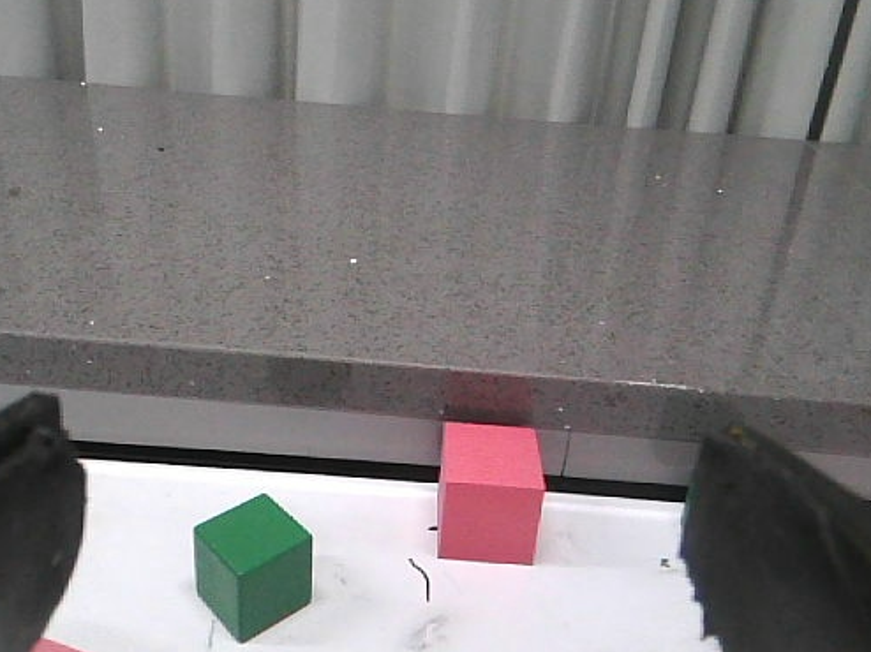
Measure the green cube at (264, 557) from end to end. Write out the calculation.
Physical size ≈ 7.0 cm
Edges: (201, 595), (306, 532)
Size in pixels = sqrt((306 - 201)^2 + (595 - 532)^2) = 122 px
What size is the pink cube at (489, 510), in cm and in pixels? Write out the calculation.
Physical size ≈ 8.1 cm
Edges: (486, 561), (496, 427)
Size in pixels = sqrt((496 - 486)^2 + (561 - 427)^2) = 134 px
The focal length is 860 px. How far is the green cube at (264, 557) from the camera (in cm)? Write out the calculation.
Distance from the camera = focal length * physical size / size in pixels = 860 * 7.0 / 122 = 49.3 cm
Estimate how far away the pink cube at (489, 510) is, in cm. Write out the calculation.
Distance from the camera = focal length * physical size / size in pixels = 860 * 8.1 / 134 = 52.0 cm
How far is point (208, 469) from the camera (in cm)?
59.6
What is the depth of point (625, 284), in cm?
68.6
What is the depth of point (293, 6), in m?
1.12
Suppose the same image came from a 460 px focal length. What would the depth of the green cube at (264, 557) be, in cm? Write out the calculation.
Distance from the camera = focal length * physical size / size in pixels = 460 * 7.0 / 122 = 26.4 cm
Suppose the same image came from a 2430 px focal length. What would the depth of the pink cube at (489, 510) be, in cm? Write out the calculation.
Distance from the camera = focal length * physical size / size in pixels = 2430 * 8.1 / 134 = 146.9 cm
